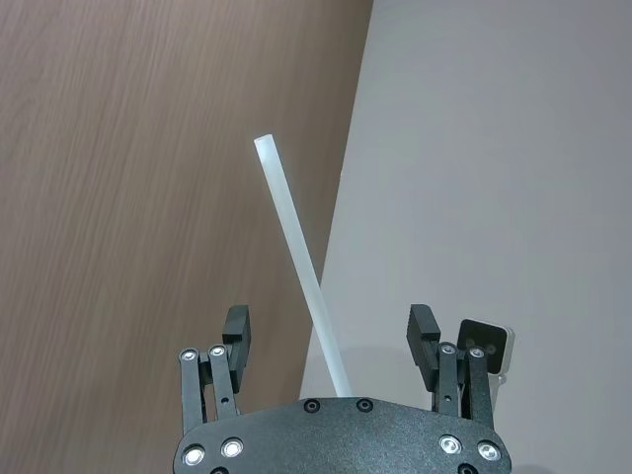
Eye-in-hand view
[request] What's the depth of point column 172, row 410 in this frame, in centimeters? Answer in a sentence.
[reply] The distance between the lens and point column 172, row 410 is 49.3 centimeters.
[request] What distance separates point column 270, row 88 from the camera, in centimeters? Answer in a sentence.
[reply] In this image, the depth of point column 270, row 88 is roughly 59.6 centimeters.
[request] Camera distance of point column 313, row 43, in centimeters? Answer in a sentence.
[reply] Point column 313, row 43 has a depth from the camera of 70.5 centimeters.
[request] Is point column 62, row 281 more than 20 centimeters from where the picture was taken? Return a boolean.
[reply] True
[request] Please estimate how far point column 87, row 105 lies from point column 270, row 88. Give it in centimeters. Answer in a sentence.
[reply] The segment joining point column 87, row 105 and point column 270, row 88 has a length of 31.1 centimeters.
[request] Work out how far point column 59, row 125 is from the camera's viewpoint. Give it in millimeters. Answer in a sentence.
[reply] The estimated depth of point column 59, row 125 from the camera is 319 millimeters.
